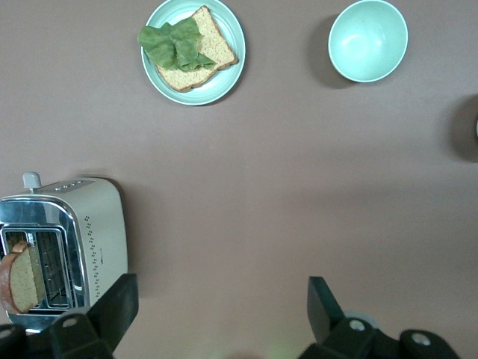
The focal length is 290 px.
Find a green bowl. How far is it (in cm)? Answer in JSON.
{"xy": [367, 39], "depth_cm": 53.5}
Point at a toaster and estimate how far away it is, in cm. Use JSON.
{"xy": [64, 250], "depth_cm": 48.8}
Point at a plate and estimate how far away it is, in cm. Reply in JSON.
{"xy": [224, 80], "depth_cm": 56.6}
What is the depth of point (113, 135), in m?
0.608
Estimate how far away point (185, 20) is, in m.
0.530
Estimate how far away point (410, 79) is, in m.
0.556
